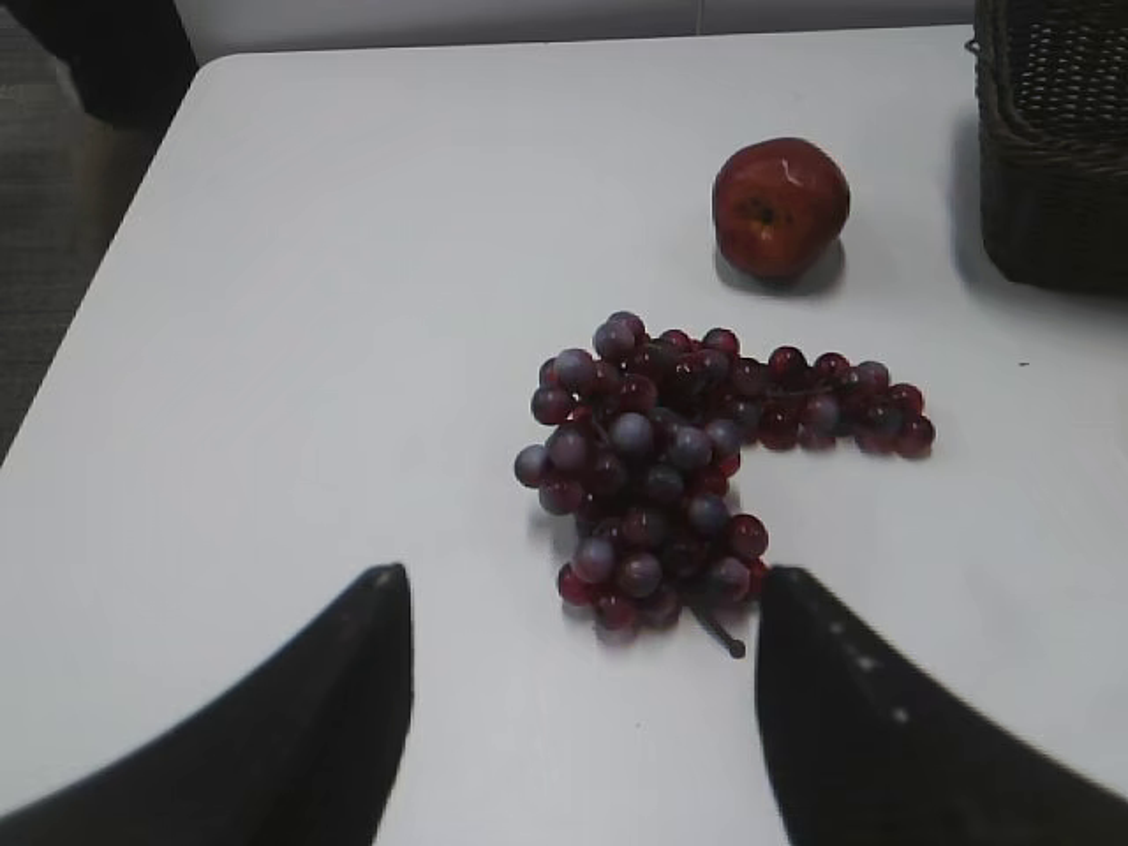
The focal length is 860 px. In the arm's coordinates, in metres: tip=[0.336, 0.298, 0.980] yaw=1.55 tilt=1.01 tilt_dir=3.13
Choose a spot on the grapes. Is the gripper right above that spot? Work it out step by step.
Grapes: at (640, 480)
Spot straight below the gripper: below the image
Offset right in the image ~ 0.024 m
Offset up in the image ~ 0.136 m
Image right, in the arm's axes = (cos(yaw), sin(yaw)) = (cos(1.55), sin(1.55)) = (0.021, 1.000)
Image up, in the arm's axes = (-sin(yaw), cos(yaw)) = (-1.000, 0.021)
Move = offset right * image right + offset up * image up = 0.024 * (0.021, 1.000) + 0.136 * (-1.000, 0.021) = (-0.135, 0.027) m
Target = tip + move = (0.336, 0.298) + (-0.135, 0.027) = (0.201, 0.325) m
Distance to move = sqrt((-0.135)**2 + 0.027**2) = 0.138 m
Lined up (within 0.02 m)? 0.138 >= 0.02, so no
